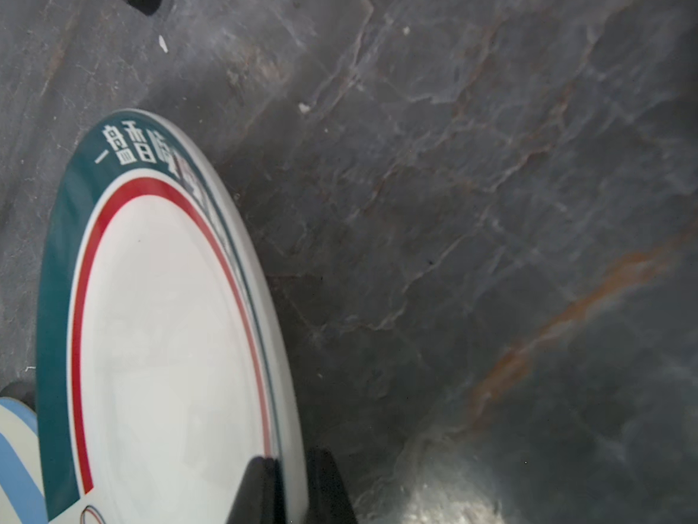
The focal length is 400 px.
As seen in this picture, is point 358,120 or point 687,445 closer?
point 687,445

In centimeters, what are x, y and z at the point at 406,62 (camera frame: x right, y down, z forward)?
(1.6, -5.4, 11.5)

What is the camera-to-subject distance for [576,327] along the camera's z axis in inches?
4.04

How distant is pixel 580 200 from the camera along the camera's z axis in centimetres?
10.1

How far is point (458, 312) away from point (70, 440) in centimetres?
19.9

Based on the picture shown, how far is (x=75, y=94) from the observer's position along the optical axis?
0.190 metres

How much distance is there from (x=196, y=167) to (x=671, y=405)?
0.120 m

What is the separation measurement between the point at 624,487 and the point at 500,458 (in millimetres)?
25

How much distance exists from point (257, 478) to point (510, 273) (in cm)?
7.5

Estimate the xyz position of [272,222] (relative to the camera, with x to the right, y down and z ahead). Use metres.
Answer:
(-0.028, -0.013, 0.139)

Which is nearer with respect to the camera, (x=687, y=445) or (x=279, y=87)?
(x=687, y=445)

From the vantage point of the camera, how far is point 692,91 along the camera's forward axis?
91 mm

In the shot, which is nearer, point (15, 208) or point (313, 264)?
point (313, 264)

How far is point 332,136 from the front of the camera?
0.127 m

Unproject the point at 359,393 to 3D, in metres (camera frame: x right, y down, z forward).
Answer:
(0.002, 0.038, 0.127)

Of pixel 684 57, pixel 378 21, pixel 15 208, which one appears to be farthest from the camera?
pixel 15 208

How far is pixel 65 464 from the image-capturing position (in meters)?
0.184

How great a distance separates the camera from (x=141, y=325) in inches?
6.36

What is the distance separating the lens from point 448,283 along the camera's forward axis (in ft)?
0.374

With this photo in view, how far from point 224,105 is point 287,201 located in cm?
4.6

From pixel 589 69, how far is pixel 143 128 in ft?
0.417

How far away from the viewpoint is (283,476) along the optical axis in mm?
79

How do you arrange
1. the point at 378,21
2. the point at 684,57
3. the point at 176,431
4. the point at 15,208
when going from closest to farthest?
the point at 684,57
the point at 378,21
the point at 176,431
the point at 15,208
